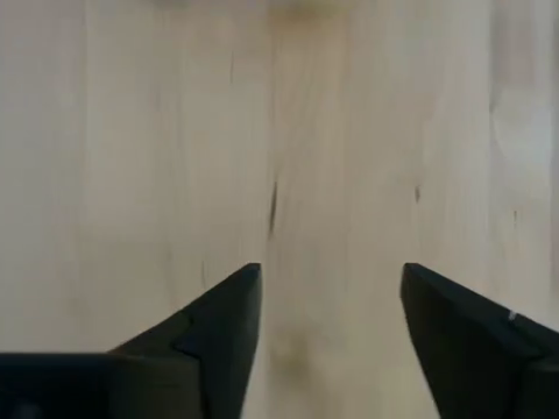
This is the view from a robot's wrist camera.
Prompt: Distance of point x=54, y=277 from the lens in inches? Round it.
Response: 7 inches

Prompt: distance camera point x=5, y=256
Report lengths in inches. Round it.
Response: 7 inches

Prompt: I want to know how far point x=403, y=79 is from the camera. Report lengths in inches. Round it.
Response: 9 inches

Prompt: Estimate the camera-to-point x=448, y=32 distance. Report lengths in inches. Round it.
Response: 9 inches

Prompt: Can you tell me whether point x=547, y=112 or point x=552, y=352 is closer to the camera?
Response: point x=552, y=352

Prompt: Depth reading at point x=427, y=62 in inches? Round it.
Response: 9 inches

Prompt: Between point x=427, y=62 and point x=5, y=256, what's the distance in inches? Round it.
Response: 10 inches

